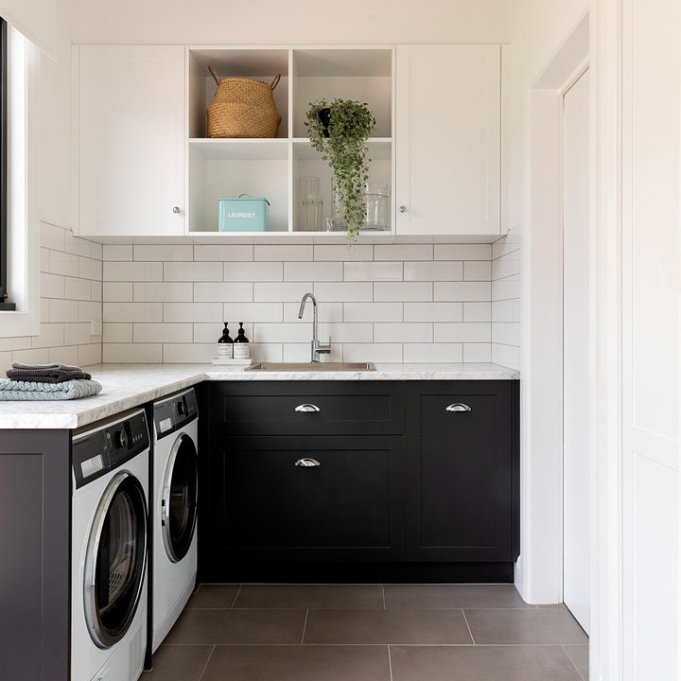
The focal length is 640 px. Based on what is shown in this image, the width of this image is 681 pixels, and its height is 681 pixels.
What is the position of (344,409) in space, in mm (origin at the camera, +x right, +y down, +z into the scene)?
(18, 297, 2797)

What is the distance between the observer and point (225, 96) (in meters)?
3.05

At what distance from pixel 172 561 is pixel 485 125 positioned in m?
2.31

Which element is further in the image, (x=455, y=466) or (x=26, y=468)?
(x=455, y=466)

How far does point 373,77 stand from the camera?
11.0 feet

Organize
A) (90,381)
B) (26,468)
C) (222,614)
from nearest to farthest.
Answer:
1. (26,468)
2. (90,381)
3. (222,614)

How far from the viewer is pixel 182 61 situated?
2996 millimetres

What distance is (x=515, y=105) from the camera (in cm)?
288

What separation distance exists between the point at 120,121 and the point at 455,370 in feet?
6.32

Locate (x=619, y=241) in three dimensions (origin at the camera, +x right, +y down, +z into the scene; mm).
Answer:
(755, -268, 1749)

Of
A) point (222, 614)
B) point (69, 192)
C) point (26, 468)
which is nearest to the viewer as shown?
point (26, 468)

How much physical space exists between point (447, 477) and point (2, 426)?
1.86m

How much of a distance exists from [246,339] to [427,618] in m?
1.57

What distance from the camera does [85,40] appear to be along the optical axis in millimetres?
2996

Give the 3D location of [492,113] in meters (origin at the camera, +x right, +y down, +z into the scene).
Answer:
(0.71, -1.05, 3.00)

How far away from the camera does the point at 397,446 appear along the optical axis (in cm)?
280

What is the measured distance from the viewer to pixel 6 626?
59.5 inches

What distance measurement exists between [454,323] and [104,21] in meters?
2.23

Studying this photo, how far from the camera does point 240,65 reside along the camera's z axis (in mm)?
3203

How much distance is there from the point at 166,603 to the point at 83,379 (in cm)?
87

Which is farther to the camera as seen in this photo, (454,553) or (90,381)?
(454,553)

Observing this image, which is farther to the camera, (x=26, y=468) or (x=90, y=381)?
(x=90, y=381)

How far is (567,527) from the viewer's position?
105 inches
